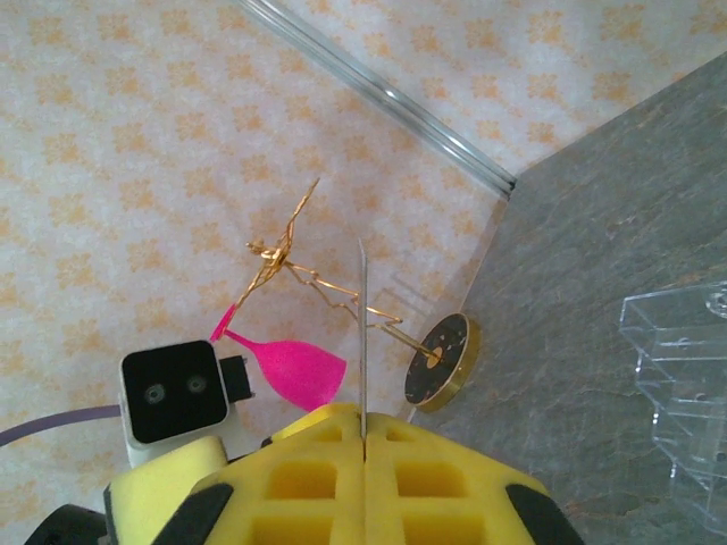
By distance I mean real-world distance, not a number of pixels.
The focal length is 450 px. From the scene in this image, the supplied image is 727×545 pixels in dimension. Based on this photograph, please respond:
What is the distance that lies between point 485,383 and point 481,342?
75 millimetres

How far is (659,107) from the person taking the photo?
0.546 meters

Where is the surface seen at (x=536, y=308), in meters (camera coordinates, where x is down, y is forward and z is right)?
(0.048, 0.536, 0.204)

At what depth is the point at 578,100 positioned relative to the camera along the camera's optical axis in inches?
25.69

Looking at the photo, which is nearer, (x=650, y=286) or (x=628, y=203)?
(x=650, y=286)

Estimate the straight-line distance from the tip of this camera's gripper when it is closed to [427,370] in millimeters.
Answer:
580

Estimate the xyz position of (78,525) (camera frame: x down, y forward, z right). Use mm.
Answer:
(128, 220, -145)

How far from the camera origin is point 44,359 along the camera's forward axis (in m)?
0.601

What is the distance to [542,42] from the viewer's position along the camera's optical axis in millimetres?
607

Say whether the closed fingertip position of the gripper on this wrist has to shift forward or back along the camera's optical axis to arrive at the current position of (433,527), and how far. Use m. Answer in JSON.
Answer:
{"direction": "back", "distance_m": 0.035}

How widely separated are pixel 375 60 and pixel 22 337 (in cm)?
70.1

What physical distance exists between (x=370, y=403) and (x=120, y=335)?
15.66 inches

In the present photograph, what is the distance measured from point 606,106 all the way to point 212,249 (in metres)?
0.628

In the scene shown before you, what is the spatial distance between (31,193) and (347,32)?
55.8 cm

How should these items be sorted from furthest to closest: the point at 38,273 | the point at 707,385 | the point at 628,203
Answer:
the point at 38,273
the point at 628,203
the point at 707,385

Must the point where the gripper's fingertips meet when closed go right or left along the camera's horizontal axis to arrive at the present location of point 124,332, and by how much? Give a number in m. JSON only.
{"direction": "left", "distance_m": 0.354}

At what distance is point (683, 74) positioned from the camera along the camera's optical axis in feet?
1.793

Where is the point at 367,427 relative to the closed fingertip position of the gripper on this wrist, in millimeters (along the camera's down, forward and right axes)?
(-6, -12, 0)

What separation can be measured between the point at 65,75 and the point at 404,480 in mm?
834

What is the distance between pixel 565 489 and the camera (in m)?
0.357

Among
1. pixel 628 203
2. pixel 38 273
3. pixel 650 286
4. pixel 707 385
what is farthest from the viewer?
pixel 38 273

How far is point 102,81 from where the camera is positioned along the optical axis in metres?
0.690

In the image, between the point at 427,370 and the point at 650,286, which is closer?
the point at 650,286

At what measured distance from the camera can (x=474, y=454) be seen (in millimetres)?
73

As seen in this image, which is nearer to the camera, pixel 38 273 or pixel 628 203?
pixel 628 203

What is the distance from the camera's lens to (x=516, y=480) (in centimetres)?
6.4

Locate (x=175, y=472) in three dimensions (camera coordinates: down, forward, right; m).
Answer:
(0.055, 0.118, -0.052)
